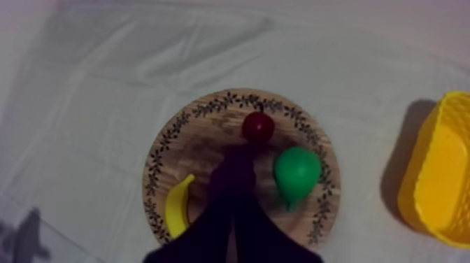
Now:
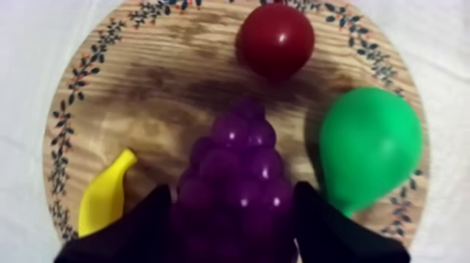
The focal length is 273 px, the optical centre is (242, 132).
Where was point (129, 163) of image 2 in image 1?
[191, 180]
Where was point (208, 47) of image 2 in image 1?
[229, 128]
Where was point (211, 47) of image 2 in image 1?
[231, 129]
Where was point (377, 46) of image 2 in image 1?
[309, 126]
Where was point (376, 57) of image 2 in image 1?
[308, 131]
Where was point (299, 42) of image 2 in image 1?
[267, 129]
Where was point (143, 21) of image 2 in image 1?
[199, 114]
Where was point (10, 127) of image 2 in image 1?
[118, 160]
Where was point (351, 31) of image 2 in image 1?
[296, 119]
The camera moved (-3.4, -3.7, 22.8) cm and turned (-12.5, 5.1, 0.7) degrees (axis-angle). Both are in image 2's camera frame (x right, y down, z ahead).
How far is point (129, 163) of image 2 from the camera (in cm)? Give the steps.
In image 1: (191, 180)
Lens distortion: too large to triangulate
Estimated depth ≈ 17.9 cm
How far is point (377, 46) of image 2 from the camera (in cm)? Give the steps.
In image 1: (309, 126)
Lens distortion: too large to triangulate
Estimated depth ≈ 17.7 cm
